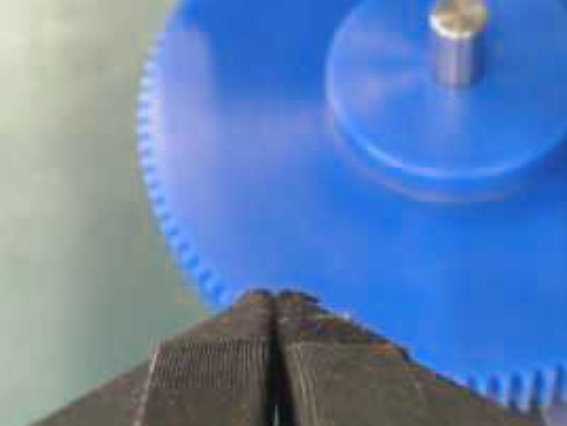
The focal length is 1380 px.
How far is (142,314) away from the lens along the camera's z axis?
0.35m

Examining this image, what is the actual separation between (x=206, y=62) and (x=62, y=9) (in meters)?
0.09

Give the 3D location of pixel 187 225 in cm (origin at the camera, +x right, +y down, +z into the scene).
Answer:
(-2.1, 0.3, 30.4)

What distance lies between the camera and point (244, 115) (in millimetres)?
318

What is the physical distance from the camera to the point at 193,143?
12.40 inches

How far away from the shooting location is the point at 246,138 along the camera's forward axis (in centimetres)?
31.5

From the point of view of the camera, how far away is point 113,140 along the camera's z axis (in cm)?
37.8

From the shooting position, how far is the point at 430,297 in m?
0.29

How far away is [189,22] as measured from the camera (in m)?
0.33

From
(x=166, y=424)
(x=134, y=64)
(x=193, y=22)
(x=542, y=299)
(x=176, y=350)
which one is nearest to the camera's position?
(x=166, y=424)

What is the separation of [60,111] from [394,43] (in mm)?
112

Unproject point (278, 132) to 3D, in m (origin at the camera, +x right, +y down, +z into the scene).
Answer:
(-0.001, -0.018, 0.315)

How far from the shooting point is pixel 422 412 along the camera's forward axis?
0.11 meters

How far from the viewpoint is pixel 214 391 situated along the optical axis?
119mm

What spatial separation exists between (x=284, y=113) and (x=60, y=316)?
8.2 cm

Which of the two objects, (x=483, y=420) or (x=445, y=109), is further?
(x=445, y=109)

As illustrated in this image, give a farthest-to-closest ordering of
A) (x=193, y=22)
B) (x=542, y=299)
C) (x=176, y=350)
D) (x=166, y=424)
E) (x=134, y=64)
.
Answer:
(x=134, y=64) > (x=193, y=22) > (x=542, y=299) > (x=176, y=350) > (x=166, y=424)

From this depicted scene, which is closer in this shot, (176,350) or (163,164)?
(176,350)

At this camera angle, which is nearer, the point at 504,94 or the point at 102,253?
the point at 504,94

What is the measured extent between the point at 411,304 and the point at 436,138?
0.122 ft

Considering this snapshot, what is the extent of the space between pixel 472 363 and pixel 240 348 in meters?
0.16

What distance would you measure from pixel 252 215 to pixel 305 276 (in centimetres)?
2.0

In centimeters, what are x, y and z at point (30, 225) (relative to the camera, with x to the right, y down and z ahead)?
(-6.7, 0.3, 36.6)
